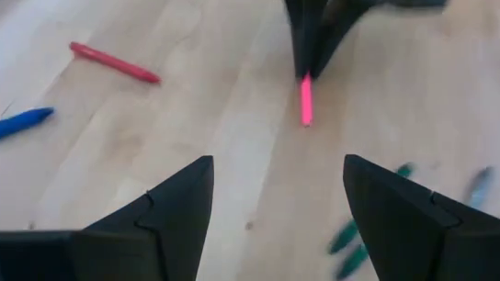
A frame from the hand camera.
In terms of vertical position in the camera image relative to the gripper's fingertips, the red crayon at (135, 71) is further up.
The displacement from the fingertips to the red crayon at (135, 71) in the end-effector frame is 0.108m left, 0.008m up and 0.147m forward.
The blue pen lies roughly 0.214m from the fingertips.
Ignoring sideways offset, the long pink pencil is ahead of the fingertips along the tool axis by 0.139m.
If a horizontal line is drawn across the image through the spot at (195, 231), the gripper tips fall above it.
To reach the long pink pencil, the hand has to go right.
